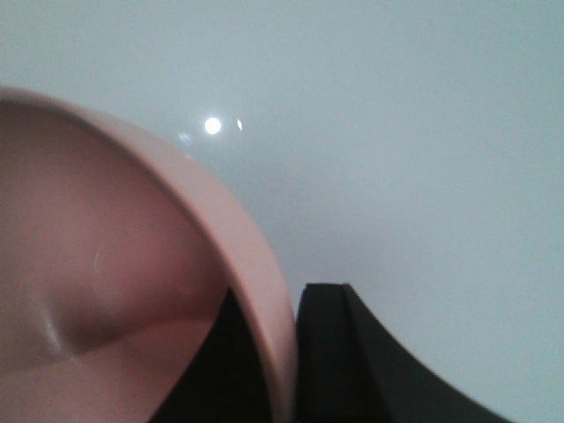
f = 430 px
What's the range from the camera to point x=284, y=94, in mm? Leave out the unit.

313

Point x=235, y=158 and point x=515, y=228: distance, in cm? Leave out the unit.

19.1

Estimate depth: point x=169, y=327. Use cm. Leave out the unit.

16.4

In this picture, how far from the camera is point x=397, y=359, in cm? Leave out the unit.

8.1

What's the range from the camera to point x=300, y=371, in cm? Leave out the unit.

9.1

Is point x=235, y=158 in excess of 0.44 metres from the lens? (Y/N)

N

